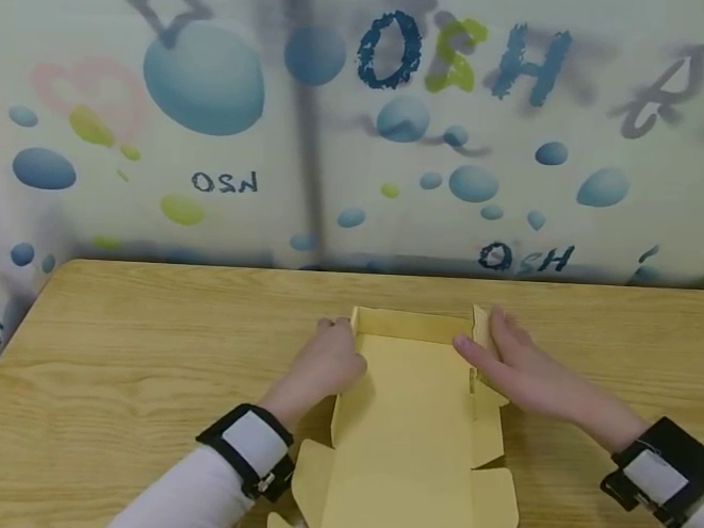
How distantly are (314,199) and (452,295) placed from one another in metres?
0.23

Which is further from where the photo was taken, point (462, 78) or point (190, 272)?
point (190, 272)

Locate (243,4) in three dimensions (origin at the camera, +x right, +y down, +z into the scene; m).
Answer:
(-0.095, -0.252, 0.431)

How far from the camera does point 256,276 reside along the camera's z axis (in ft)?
2.26

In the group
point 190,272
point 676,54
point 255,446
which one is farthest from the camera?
point 190,272

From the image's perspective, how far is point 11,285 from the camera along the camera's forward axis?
0.63m

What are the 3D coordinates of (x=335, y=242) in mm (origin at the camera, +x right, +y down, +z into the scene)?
(-23, -34, 694)

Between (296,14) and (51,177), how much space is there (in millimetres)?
385

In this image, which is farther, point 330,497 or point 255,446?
point 330,497

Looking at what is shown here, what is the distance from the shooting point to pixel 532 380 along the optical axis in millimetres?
445

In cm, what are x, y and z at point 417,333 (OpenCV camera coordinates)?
(7.9, 9.2, 61.9)

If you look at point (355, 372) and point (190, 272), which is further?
point (190, 272)

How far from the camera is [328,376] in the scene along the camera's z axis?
476 mm

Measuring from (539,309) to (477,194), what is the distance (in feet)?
0.61

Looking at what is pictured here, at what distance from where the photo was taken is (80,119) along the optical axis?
0.55 m

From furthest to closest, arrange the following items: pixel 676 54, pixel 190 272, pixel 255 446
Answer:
1. pixel 190 272
2. pixel 676 54
3. pixel 255 446

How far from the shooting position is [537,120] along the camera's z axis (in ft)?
1.71

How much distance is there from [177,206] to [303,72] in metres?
0.27

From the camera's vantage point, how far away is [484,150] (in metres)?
0.57

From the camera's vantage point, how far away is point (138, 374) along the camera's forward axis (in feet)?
1.94

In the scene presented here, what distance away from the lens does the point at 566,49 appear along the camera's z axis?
44.5 centimetres

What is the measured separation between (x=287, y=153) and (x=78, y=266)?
0.37 m

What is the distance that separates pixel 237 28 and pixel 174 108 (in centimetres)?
12.4
